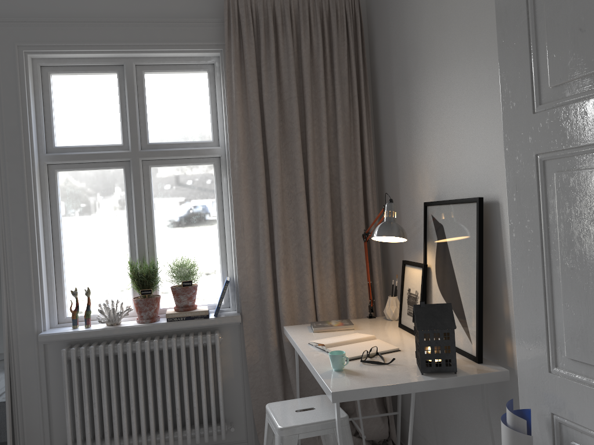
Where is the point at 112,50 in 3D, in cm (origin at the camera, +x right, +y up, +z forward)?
(-103, 96, 288)

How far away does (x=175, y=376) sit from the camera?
9.25ft

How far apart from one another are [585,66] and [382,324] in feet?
5.58

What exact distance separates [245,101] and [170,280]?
1.14 metres

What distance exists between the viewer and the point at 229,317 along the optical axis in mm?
2914

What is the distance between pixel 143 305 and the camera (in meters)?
2.86

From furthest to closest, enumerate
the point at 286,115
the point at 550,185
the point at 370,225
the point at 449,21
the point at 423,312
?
the point at 286,115, the point at 370,225, the point at 449,21, the point at 423,312, the point at 550,185

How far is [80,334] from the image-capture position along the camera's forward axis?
9.11 ft

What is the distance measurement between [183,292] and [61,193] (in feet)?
3.00

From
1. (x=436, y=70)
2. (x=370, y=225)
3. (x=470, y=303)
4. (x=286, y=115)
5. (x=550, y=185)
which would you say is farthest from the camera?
(x=286, y=115)

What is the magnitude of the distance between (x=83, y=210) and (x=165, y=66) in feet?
3.19

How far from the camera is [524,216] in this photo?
4.83 feet

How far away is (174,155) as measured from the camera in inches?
119

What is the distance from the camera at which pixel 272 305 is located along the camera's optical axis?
2.90m

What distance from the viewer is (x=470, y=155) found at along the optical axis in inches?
80.3

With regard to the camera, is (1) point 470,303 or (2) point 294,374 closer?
(1) point 470,303

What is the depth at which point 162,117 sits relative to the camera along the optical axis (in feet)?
10.0

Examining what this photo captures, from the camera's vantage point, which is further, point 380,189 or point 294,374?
point 380,189

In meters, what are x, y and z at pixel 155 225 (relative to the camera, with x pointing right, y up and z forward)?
(-0.84, -0.03, 3.05)

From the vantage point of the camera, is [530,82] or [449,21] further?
[449,21]

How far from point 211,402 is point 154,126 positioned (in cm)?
163

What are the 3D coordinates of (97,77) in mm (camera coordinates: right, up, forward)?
(-1161, 836, 2996)

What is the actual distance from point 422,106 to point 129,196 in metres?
1.71
